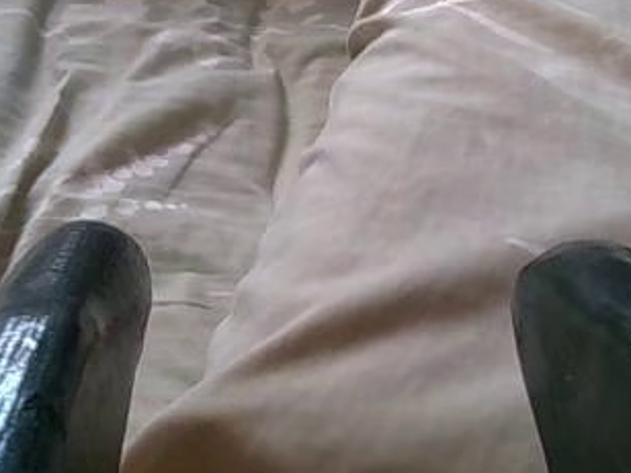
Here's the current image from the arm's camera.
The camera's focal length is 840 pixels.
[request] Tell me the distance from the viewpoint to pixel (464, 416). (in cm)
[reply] 23.6 cm
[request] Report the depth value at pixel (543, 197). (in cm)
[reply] 29.8 cm
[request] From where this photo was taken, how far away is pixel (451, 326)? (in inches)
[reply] 10.0 in
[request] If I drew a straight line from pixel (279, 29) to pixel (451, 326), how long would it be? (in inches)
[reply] 13.6 in
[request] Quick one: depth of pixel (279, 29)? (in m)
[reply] 0.551 m
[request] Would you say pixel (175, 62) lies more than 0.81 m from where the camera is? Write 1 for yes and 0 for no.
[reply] 0
